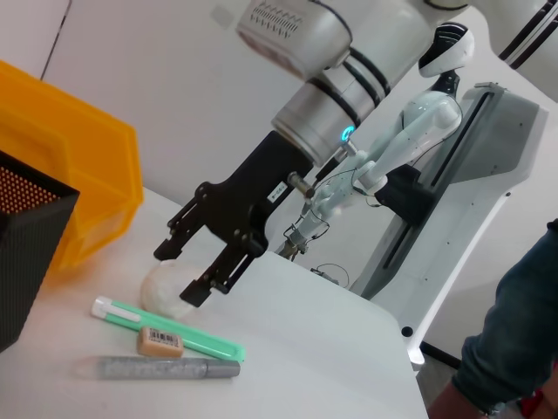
Prompt: Depth-wise, which is further back, point (446, 372) or point (96, 183)?
Response: Point (446, 372).

Prompt: Depth-wise, which is further back, point (418, 209) or point (15, 293)?
Response: Point (418, 209).

Prompt: Depth-wise, which is further back, point (223, 118) or point (411, 96)?
Response: Point (411, 96).

Prompt: depth from camera for point (70, 128)
Measure in inches. Roughly is fine.
Response: 19 inches.

Prompt: Give the 3D distance separating point (15, 293) and point (96, 183). Measure in inches. Roughly is fine.
Response: 8 inches.

